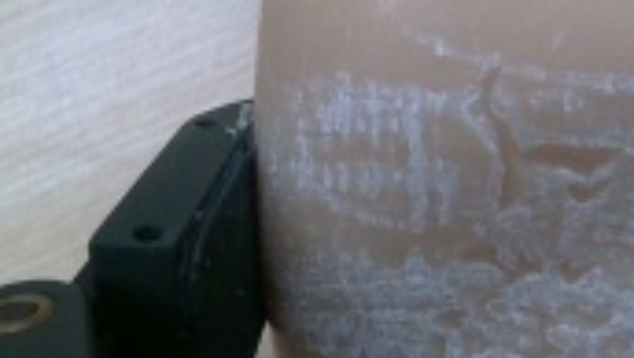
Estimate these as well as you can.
The distance from the camera to point 628,101 is 6.0 centimetres.
Going straight from point 281,278 to point 425,322 covers 1.5 centimetres.
In the real scene, point 204,274 and point 35,308 are separated by 1.4 centimetres, point to point.
The camera is separated from point 281,278 by 7.6 centimetres.
The distance between the lens and point 35,308 is 7.1 centimetres.
In this image, the depth of point 425,322 is roughly 6.9 centimetres.
The estimated depth of point 602,119 from the camera is 6.0 centimetres.
